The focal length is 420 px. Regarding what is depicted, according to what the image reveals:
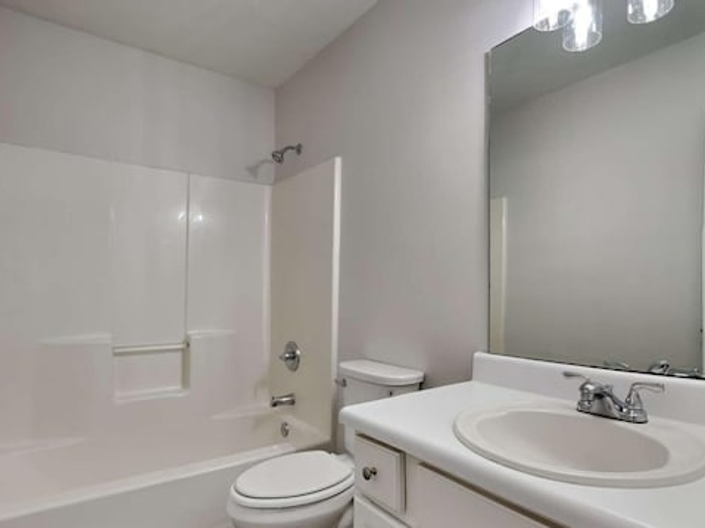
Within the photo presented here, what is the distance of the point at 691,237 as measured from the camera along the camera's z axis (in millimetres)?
963

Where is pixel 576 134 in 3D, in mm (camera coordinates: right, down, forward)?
(648, -374, 1199)

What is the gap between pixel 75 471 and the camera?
2.05 m

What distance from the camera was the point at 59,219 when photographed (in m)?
2.11

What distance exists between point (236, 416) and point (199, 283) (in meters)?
0.81

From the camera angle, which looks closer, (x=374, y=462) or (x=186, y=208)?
(x=374, y=462)

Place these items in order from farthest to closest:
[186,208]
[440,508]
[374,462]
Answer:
[186,208], [374,462], [440,508]

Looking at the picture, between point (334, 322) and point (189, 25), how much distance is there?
1.60 metres

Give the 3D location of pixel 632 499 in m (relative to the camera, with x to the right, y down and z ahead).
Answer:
(0.39, 0.33, 0.58)

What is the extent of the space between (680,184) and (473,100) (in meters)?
0.69

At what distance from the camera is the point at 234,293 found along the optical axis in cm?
260

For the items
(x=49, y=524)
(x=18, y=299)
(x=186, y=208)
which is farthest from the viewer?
(x=186, y=208)

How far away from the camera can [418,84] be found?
5.37 ft

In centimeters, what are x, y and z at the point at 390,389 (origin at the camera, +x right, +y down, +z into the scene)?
(14, 47, 157)

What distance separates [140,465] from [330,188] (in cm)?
172

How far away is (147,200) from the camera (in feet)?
7.67

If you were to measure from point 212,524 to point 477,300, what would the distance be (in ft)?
4.64

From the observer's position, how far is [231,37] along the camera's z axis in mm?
2169

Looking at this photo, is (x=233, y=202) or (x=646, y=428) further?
(x=233, y=202)

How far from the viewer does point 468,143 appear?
144cm

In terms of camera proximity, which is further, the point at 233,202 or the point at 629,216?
the point at 233,202

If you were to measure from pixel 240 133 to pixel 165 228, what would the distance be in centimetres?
75

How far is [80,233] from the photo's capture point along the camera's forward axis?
216 cm
